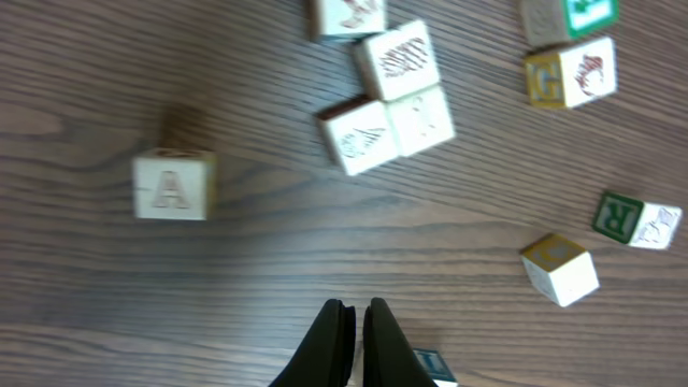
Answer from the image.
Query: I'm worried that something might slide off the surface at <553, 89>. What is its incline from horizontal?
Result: 90°
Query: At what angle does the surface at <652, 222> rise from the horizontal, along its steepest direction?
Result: 2°
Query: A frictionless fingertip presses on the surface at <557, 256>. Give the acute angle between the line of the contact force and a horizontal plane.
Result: 0°
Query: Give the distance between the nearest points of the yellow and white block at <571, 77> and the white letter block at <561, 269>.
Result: 3.6 in
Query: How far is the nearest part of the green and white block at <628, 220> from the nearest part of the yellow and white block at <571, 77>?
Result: 3.1 in
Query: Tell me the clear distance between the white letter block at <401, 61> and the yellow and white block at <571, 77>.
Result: 2.6 in
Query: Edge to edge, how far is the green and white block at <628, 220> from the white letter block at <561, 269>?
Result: 0.9 in
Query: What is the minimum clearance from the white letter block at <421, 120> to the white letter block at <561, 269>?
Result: 4.5 in
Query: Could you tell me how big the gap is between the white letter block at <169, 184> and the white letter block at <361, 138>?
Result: 2.3 in
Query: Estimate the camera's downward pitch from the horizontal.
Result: 71°
